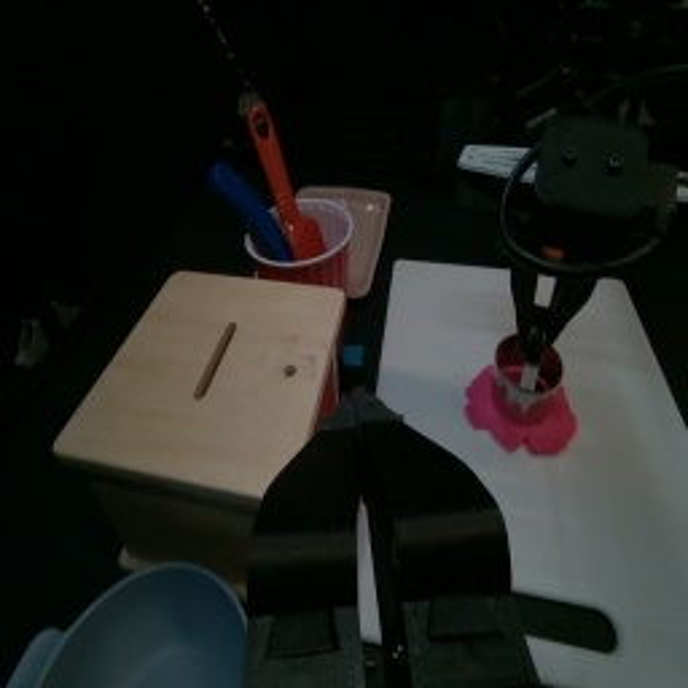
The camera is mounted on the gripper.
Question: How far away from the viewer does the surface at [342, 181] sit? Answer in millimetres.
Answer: About 708 mm.

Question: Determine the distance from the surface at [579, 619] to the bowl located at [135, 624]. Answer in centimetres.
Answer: About 29.6 cm.

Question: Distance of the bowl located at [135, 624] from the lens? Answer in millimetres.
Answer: About 271 mm.

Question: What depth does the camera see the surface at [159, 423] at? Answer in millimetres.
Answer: About 256 mm.

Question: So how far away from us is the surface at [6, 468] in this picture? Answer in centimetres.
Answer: About 38.5 cm.

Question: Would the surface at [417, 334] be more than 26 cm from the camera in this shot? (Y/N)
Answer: Y.

